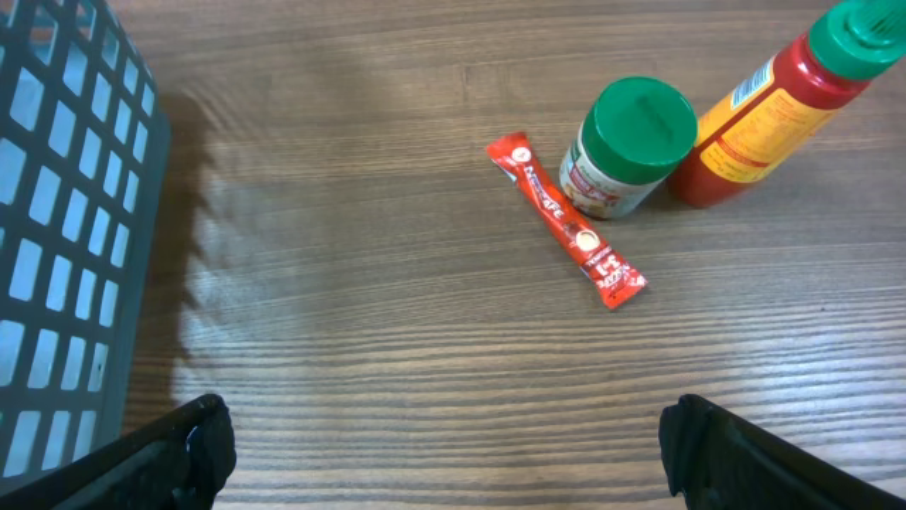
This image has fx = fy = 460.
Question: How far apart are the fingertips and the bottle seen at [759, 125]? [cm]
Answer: 28.6 cm.

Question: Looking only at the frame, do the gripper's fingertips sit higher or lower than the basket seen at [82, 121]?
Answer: Lower.

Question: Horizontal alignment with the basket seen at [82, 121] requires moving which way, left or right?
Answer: Left.

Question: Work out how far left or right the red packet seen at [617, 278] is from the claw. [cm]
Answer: 11.6 cm to the right.

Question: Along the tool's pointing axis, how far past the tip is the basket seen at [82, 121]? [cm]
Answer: 17.7 cm.

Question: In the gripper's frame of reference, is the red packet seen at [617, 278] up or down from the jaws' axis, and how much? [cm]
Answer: 8.5 cm down.

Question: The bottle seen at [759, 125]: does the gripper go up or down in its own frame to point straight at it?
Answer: Up.

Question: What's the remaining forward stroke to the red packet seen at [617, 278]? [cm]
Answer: 21.4 cm.

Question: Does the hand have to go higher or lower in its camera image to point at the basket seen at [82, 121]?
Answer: Up.

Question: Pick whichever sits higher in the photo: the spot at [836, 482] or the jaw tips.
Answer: The jaw tips.

